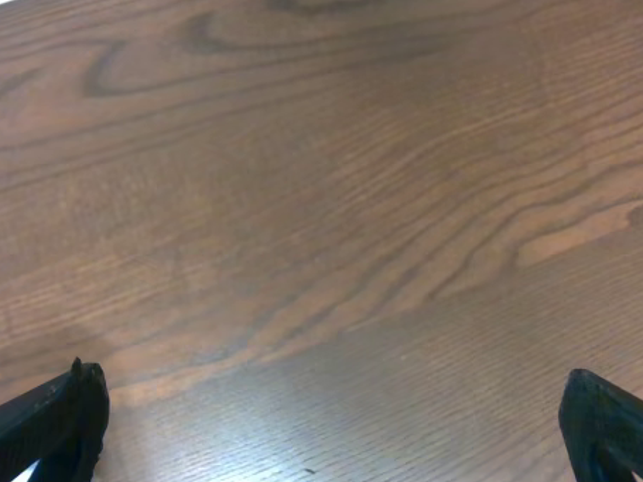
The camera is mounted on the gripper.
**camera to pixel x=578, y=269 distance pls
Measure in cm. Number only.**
36.4

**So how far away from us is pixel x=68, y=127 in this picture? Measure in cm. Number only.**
37.6

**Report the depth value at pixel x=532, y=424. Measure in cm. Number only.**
35.4

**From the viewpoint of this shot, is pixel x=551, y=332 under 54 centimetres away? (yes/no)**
Yes.

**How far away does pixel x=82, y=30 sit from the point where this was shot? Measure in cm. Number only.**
38.2

